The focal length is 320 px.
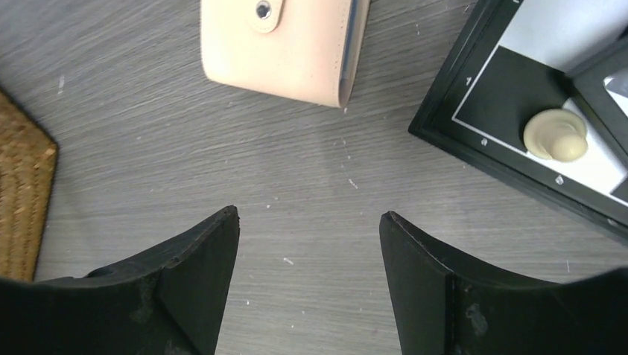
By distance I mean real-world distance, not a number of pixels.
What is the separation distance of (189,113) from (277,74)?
10.7cm

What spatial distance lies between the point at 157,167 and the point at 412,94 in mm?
242

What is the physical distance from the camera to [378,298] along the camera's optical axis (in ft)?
0.813

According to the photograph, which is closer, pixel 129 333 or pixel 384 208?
pixel 129 333

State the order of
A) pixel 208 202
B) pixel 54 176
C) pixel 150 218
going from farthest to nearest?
pixel 54 176
pixel 150 218
pixel 208 202

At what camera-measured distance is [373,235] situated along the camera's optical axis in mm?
233

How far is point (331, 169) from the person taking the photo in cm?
23.1

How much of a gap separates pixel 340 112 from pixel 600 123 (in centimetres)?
13.3

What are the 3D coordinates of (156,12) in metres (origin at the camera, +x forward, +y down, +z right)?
(0.254, -0.131, -0.125)

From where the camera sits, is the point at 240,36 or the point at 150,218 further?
the point at 150,218

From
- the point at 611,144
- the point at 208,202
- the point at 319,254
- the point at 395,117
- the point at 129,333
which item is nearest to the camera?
the point at 129,333

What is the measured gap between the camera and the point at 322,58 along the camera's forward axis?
187mm

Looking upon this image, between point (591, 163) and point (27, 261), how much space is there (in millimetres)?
639

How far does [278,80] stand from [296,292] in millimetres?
181

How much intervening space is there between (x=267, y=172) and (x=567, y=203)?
0.620ft

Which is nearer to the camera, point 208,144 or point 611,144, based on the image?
point 611,144

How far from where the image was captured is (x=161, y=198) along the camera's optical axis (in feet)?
1.050

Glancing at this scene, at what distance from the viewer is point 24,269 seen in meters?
0.473

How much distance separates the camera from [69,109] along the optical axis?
0.340m

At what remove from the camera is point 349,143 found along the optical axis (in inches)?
8.63

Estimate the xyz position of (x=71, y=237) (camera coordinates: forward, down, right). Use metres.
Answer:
(0.421, 0.079, -0.319)

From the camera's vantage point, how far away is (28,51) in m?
0.340

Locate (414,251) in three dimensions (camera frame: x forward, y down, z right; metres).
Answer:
(0.097, 0.022, 0.030)
